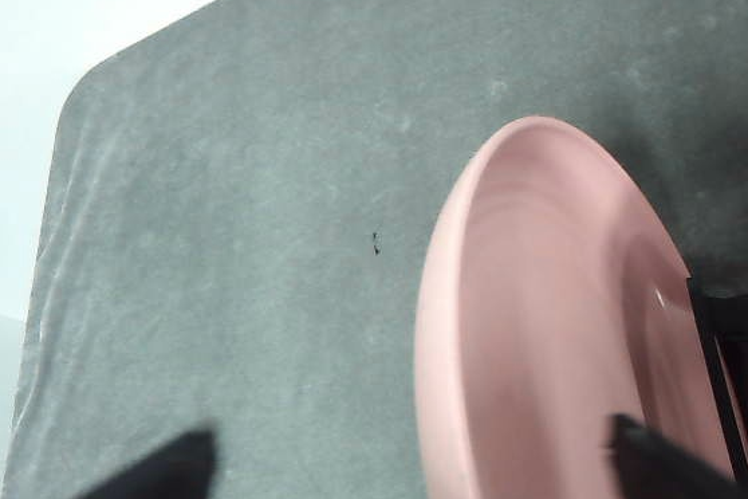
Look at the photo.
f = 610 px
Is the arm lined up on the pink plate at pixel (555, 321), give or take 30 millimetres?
No.
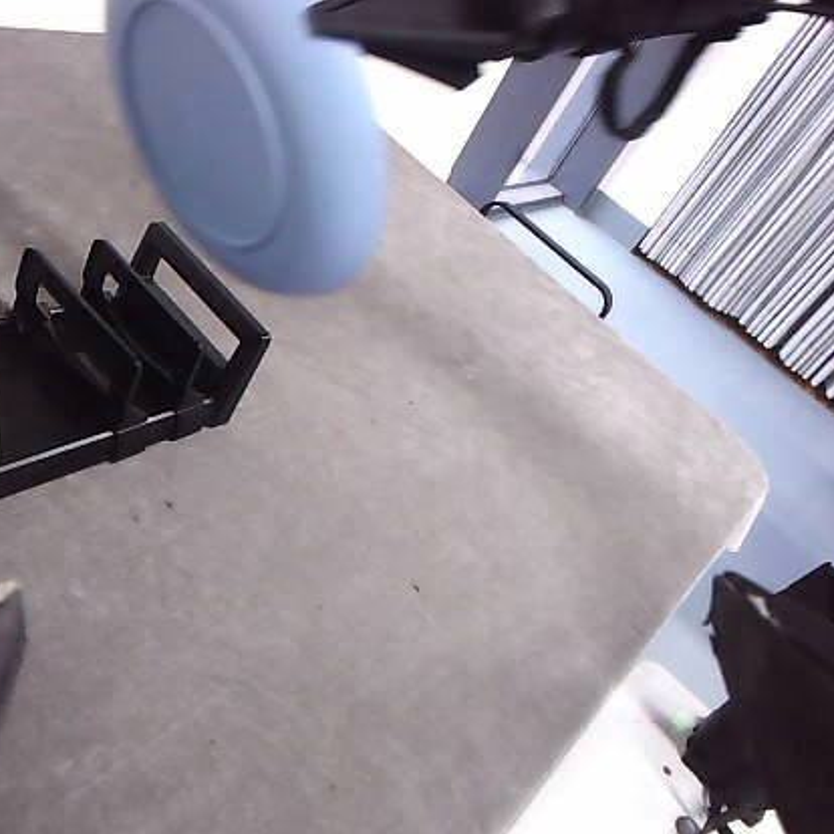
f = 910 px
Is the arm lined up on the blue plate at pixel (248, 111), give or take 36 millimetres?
No.
